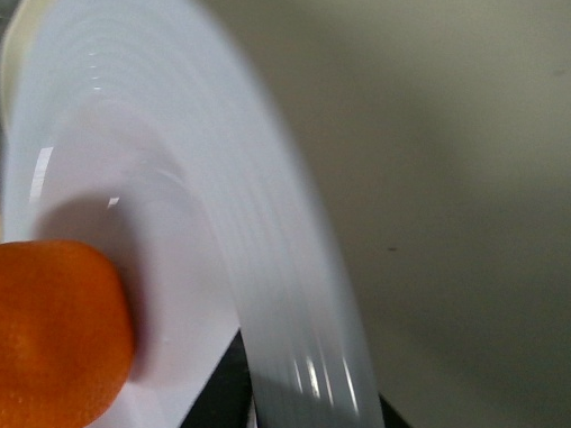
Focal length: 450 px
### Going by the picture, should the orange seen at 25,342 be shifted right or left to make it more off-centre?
Left

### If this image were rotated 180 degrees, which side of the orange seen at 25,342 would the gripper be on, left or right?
Left

